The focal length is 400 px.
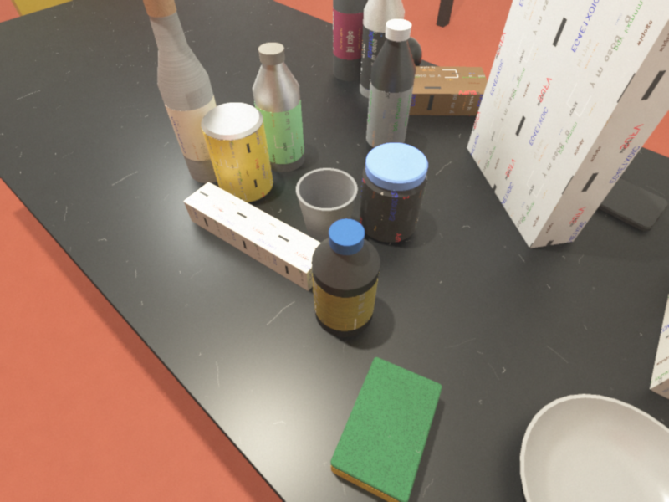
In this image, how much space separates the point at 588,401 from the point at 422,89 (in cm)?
50.0

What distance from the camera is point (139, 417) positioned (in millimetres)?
994

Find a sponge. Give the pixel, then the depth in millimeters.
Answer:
[387, 431], 340 millimeters

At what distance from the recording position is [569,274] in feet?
1.566

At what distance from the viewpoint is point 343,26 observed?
674 mm

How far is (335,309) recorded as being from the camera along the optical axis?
38.3cm

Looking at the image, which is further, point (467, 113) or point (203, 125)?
point (467, 113)

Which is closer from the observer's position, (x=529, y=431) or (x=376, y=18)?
(x=529, y=431)

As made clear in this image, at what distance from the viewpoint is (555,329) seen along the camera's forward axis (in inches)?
17.04

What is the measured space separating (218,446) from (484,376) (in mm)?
772

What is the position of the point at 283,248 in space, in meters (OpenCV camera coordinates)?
(-0.058, -0.002, 0.454)

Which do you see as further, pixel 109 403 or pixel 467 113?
pixel 109 403

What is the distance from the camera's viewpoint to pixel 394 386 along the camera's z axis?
0.364 metres

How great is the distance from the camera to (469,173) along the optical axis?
0.588 m

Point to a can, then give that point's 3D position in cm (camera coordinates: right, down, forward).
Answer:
[238, 150], at (-11.3, -11.9, 47.9)

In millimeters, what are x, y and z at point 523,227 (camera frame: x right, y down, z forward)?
(237, -30, 507)

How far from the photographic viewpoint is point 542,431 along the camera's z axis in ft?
1.154

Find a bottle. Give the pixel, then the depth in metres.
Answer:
(390, 87), 0.520 metres

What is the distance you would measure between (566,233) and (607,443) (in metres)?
0.236

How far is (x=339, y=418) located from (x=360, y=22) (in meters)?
0.612
